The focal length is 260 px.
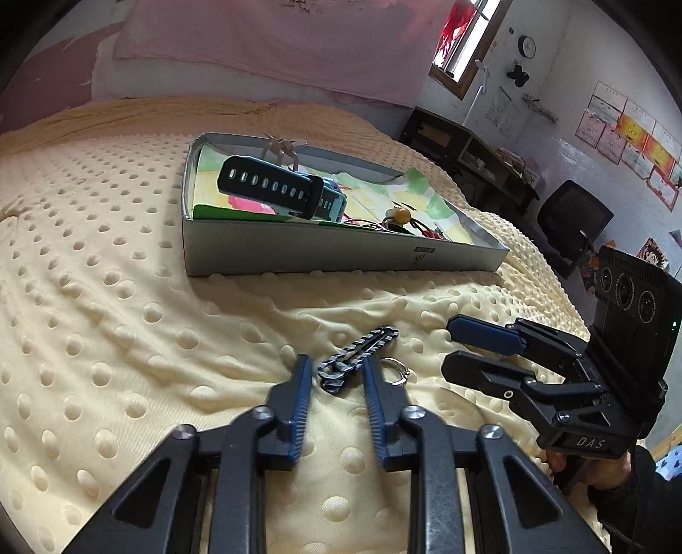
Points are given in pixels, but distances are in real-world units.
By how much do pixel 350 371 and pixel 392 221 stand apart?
188mm

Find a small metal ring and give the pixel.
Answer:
[394, 370]

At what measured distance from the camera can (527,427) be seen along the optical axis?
11.9 centimetres

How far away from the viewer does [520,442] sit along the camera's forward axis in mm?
113

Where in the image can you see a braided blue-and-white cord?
(359, 354)

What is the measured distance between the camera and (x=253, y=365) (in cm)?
10.6

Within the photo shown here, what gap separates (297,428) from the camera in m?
0.075

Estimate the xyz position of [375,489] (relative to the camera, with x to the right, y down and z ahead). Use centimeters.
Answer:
(1.5, 7.5, 8.2)

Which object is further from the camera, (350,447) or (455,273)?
(455,273)

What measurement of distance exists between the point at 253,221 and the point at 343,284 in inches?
2.63

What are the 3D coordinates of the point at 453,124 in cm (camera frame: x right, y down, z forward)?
(49.4, -73.6, 86.2)

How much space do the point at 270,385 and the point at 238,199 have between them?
17.0 cm

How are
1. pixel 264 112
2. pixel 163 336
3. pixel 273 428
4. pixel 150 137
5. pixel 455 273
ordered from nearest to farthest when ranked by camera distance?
pixel 273 428 → pixel 163 336 → pixel 455 273 → pixel 150 137 → pixel 264 112

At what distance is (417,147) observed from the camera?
108.2 cm

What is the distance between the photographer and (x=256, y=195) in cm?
11.2

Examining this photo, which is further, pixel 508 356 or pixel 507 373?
pixel 508 356

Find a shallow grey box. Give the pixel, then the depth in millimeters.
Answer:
[298,255], 147 millimeters

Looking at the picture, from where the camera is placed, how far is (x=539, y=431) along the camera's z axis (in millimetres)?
81

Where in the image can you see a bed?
(106, 298)

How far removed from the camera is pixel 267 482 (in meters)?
0.074

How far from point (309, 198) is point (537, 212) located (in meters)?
1.985
